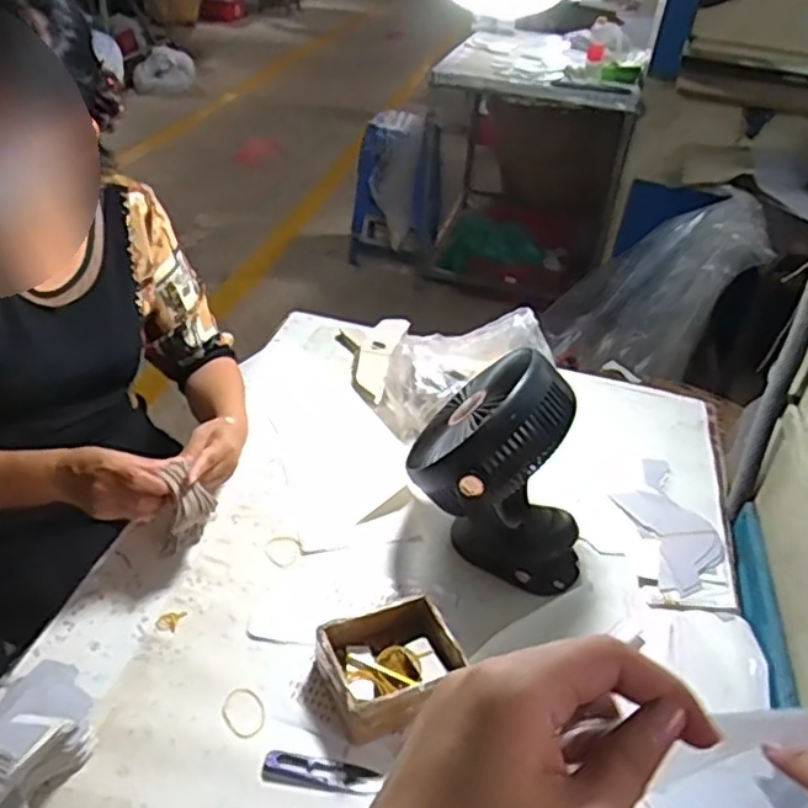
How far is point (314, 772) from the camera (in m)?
0.66
